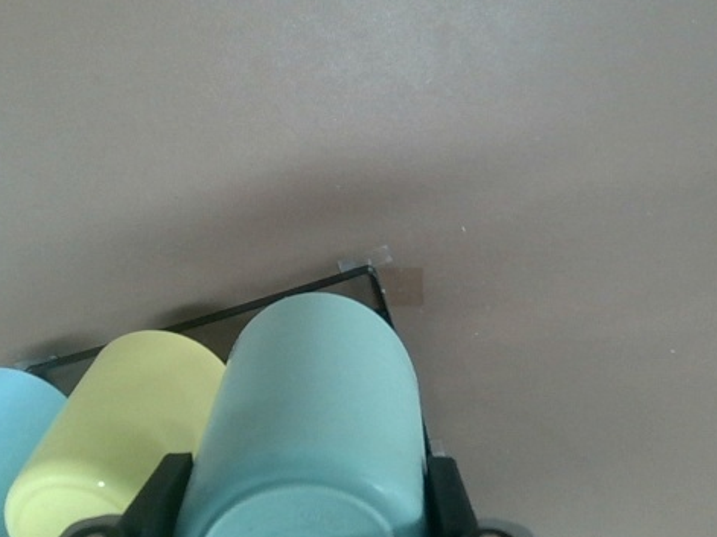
By my estimate, the mint cup at (305, 467) is 5.0 in from the camera.
The mint cup at (305, 467) and the spot at (11, 443) sit about 6.8 in from each other.
The spot at (227, 44) and the spot at (248, 157) sit about 2.3 in from each other.
The spot at (338, 49) appears at a camera distance of 12.2 in.
As the crow flies, the spot at (338, 49) to the spot at (341, 346) is 7.5 in.
Between the spot at (560, 260) and the spot at (188, 64), the distance is 9.2 in.
In camera coordinates, the spot at (188, 64) has a depth of 12.2 in.
Of the spot at (341, 346) and the spot at (11, 443), the one with the larger depth is the spot at (11, 443).
